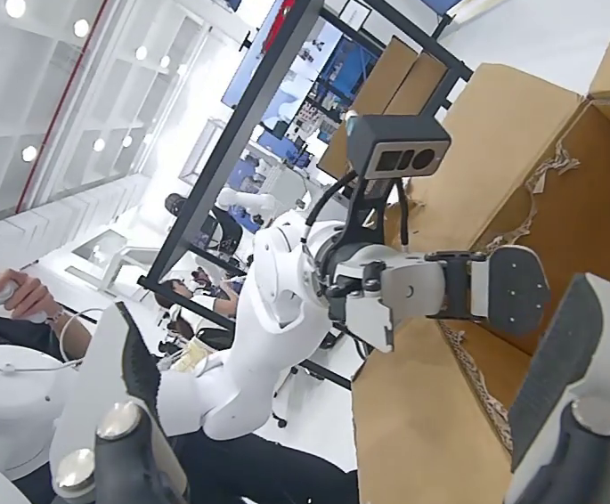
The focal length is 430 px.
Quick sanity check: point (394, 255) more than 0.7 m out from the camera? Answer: No.
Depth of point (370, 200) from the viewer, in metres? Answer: Depth: 0.328 m.
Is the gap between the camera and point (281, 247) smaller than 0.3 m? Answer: No.
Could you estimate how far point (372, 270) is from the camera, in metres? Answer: 0.279 m.
